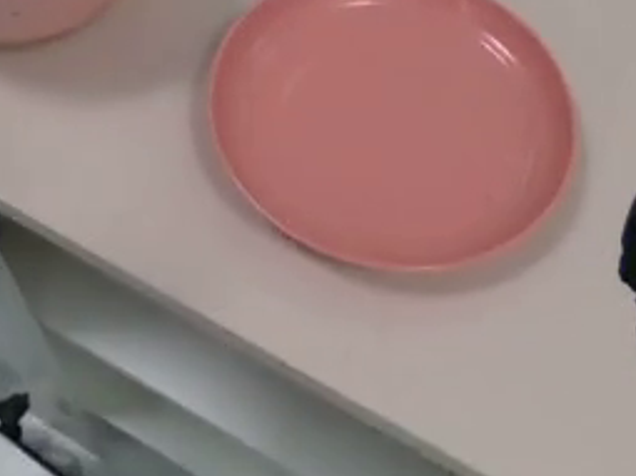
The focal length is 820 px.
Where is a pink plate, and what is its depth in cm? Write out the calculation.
Position in the image: (392, 100)
Opposite edges: (213, 119), (574, 119)
Size in the image = 574 - 213 = 361 px
Real size: about 16.6 cm
Depth = focal length * real size / size in the image = 820 * 16.6 / 361 = 37.7 cm
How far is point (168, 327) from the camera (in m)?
0.710
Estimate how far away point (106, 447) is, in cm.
106.8
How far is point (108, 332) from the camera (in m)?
0.713
